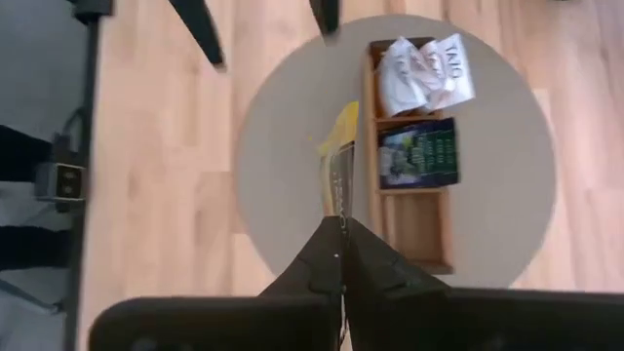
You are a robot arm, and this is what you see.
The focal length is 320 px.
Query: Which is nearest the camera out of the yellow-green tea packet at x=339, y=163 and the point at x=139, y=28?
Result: The yellow-green tea packet at x=339, y=163 is nearer the lens.
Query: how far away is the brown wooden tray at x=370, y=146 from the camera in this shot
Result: It's 34.0 cm away.
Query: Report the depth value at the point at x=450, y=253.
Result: Somewhere near 31.5 cm.
